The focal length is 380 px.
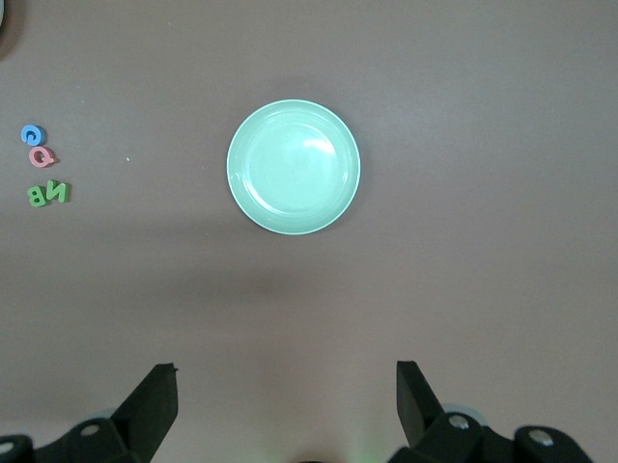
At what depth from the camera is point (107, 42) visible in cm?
55.6

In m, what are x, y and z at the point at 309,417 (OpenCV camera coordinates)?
(-0.003, 0.323, 0.652)

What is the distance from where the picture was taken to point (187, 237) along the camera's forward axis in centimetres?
60.5

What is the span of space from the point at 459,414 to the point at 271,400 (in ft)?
1.983

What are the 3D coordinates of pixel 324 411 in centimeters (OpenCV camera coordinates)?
(2.4, 31.1, 64.9)

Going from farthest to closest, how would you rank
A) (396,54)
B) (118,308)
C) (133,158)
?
(118,308) → (133,158) → (396,54)

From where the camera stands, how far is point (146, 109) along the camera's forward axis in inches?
22.47

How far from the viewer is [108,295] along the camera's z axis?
0.627 metres

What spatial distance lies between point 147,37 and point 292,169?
29.1cm

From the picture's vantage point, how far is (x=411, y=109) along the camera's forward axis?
555mm

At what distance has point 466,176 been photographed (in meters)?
0.568

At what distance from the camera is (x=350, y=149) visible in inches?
21.84

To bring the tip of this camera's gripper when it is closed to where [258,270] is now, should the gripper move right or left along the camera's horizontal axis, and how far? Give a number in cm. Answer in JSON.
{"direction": "left", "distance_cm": 7.5}

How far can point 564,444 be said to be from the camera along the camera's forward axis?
0.092 metres

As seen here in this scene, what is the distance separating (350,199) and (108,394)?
54.7cm

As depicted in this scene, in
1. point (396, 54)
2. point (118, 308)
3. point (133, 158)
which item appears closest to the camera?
point (396, 54)

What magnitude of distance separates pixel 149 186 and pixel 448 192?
1.539 ft

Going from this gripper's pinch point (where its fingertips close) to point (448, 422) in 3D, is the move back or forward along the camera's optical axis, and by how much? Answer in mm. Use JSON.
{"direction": "back", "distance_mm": 60}

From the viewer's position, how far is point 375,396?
0.639m

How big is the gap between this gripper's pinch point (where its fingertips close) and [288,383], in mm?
520

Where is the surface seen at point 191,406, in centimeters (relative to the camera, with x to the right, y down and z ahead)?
(-21.2, 30.8, 65.8)

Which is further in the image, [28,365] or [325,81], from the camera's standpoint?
[28,365]

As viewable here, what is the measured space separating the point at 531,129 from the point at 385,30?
0.261 metres

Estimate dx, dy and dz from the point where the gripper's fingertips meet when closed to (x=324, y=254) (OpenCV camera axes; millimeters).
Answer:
(33, -26, 435)

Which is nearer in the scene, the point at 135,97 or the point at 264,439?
the point at 135,97

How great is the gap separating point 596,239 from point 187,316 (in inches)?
26.27
